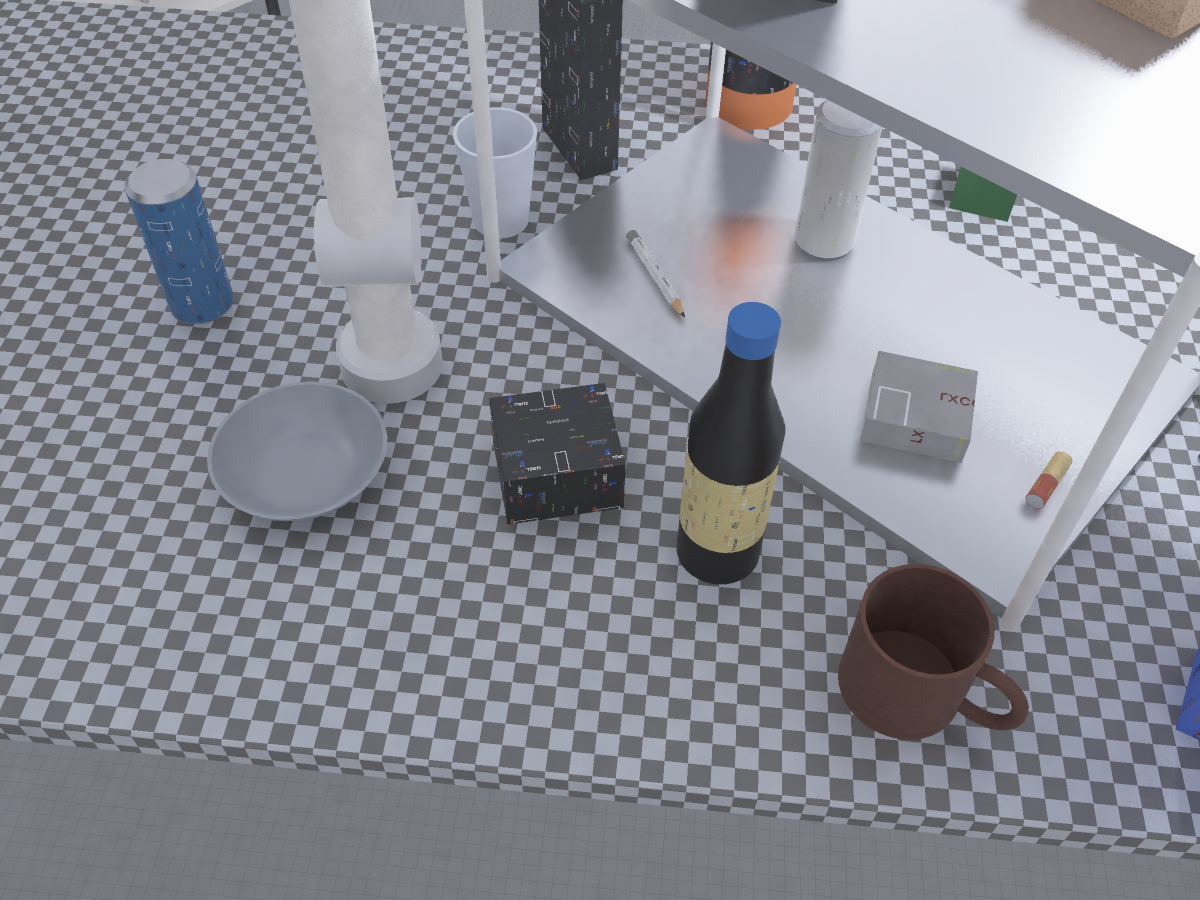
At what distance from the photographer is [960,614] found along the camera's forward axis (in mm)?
757

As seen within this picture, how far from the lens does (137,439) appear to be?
35.76 inches

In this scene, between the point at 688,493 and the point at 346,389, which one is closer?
the point at 688,493

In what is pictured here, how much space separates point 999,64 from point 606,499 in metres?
0.389

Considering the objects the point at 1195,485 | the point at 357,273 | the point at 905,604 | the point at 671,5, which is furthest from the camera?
the point at 1195,485

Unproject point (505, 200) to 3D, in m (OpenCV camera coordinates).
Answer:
(-0.081, -0.215, 1.020)

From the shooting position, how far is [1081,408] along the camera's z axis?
3.022 ft

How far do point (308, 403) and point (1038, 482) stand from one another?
1.797 ft

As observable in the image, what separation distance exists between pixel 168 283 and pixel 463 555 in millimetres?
341

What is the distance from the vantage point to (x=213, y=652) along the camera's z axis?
0.794 meters

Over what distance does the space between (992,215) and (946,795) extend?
0.569 m

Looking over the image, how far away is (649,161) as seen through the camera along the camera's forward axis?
110.8 centimetres

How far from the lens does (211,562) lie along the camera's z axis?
0.839 m

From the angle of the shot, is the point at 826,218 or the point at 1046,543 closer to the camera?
the point at 1046,543

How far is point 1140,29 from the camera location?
681 mm

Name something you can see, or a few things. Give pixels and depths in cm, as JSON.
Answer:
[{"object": "box", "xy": [920, 406], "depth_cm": 88.4}, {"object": "cup", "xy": [507, 168], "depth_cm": 99.0}]

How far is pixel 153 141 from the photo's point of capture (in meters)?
1.140

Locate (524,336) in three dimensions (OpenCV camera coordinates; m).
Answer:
(-0.063, -0.094, 0.983)
